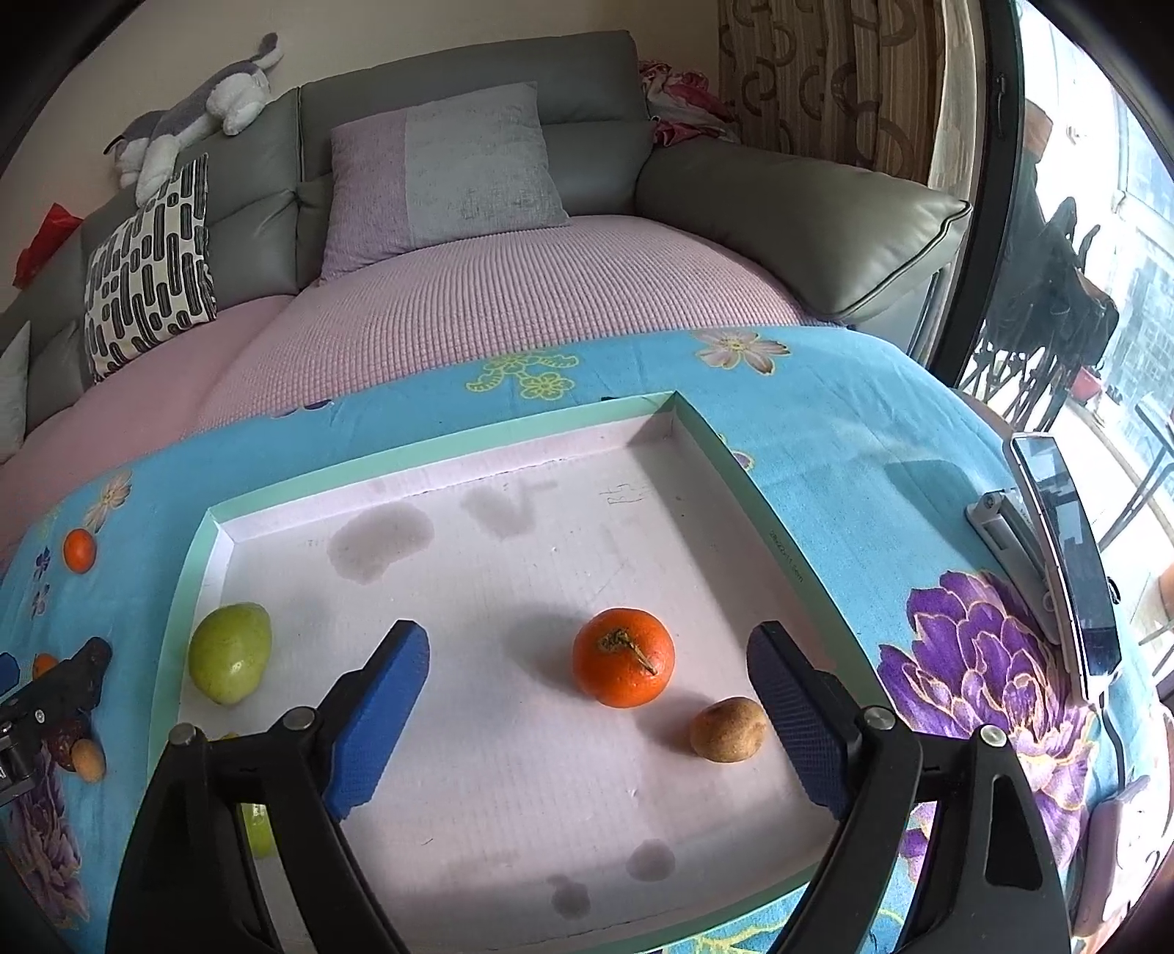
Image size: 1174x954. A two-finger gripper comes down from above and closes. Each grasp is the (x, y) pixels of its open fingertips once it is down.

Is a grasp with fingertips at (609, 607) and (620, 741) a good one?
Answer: Yes

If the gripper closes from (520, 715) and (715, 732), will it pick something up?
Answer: No

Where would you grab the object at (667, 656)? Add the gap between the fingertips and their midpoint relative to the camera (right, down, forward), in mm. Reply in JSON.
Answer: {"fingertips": [[544, 664], [699, 673]], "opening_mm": 56, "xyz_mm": [13, 59, 153]}

